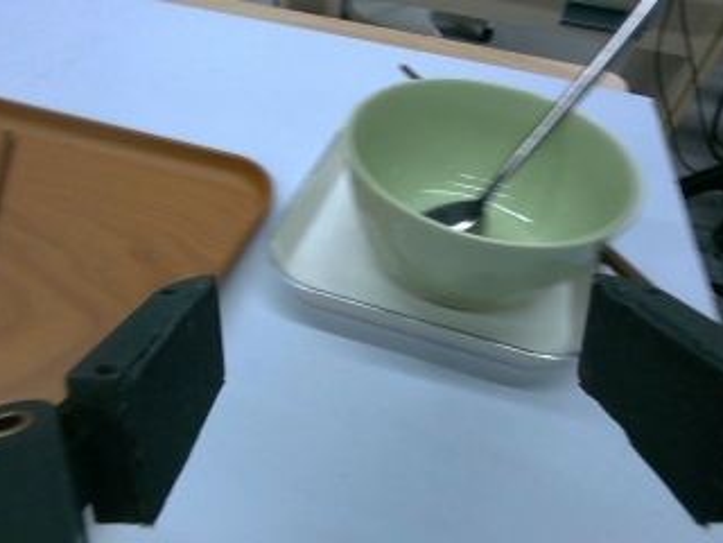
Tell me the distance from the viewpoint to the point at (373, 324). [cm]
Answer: 21.6 cm, roughly.
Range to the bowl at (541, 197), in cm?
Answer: That's 24.4 cm.
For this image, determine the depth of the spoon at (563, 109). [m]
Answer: Somewhere near 0.225 m.
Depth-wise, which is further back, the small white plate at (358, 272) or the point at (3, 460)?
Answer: The small white plate at (358, 272) lies farther out.
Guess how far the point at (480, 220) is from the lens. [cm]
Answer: Approximately 22.3 cm.
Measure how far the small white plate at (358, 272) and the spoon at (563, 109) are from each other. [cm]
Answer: 12.1 cm or so.
